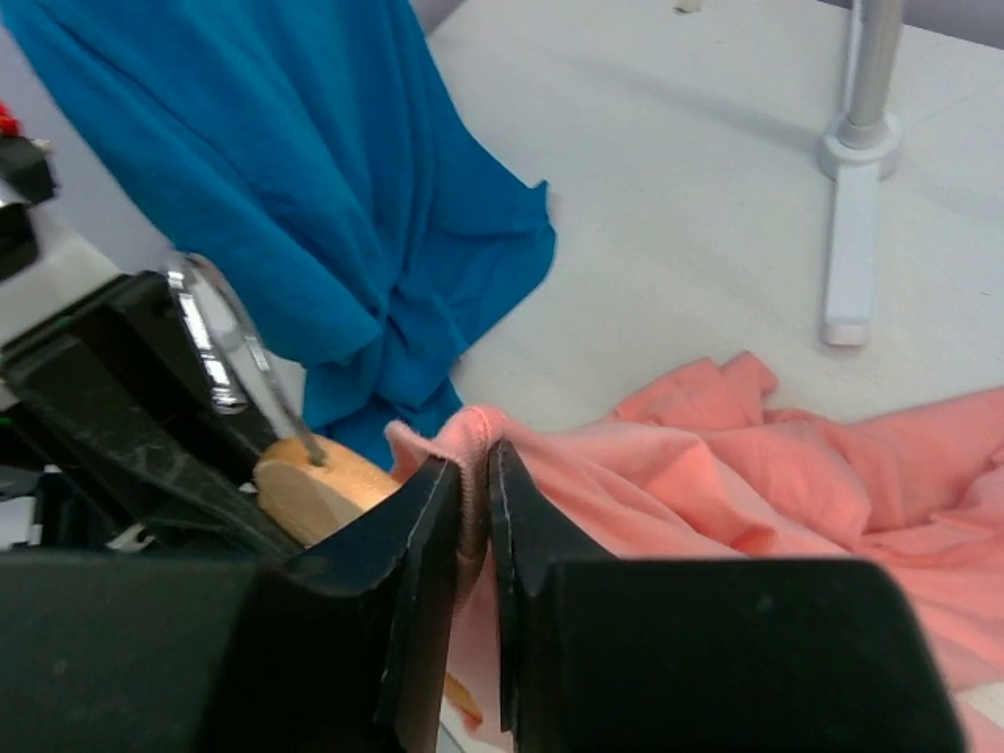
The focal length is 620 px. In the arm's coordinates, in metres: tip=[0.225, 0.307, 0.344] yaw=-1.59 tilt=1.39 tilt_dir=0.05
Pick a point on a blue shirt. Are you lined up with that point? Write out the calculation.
Blue shirt: pixel (283, 173)
Going straight down, the gripper lands at: (476, 454)
Offset right in the picture: about -0.151 m
Offset up in the picture: about 0.216 m
Picture right, in the arm's axes = (cos(yaw), sin(yaw)) = (cos(-1.59), sin(-1.59)) = (-0.019, -1.000)
Picture up, in the arm's axes = (-sin(yaw), cos(yaw)) = (1.000, -0.019)
Move = offset right * picture right + offset up * picture up = -0.151 * (-0.019, -1.000) + 0.216 * (1.000, -0.019) = (0.219, 0.147) m
Goal = tip + move = (0.225, 0.307) + (0.219, 0.147) = (0.444, 0.454) m
Length of the move = sqrt(0.219^2 + 0.147^2) = 0.264 m
Lined up (within 0.02 m)? 0.264 >= 0.02, so no
